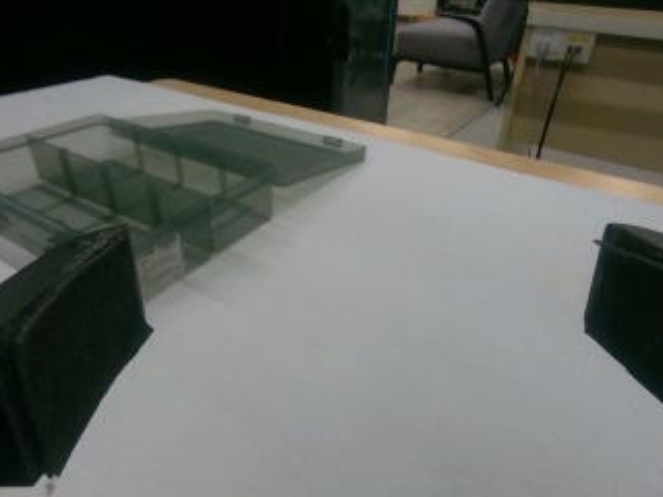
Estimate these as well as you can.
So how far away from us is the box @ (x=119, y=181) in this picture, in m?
0.305 m
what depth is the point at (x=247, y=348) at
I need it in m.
0.225 m
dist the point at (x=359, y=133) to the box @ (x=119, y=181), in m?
0.275 m
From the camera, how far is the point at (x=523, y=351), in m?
0.227 m
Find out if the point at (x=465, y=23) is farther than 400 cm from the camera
No
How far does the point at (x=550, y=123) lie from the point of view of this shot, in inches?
55.9 in
